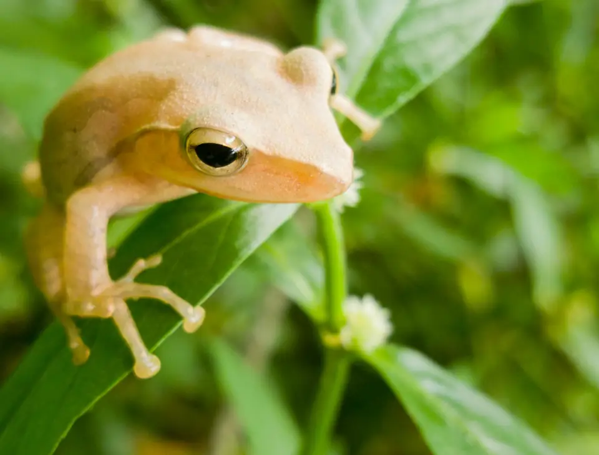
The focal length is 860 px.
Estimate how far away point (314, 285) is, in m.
0.076
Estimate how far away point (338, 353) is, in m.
0.069
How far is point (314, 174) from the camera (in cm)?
6.1
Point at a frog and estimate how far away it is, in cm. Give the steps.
Position in the image: (176, 154)
Edges: (31, 264), (340, 42)
Span in the image = sqrt((340 - 31)^2 + (264 - 42)^2) = 380 px
Actual span: about 2.9 cm
Depth = focal length * actual span / span in the image = 860 * 2.9 / 380 = 6.6 cm
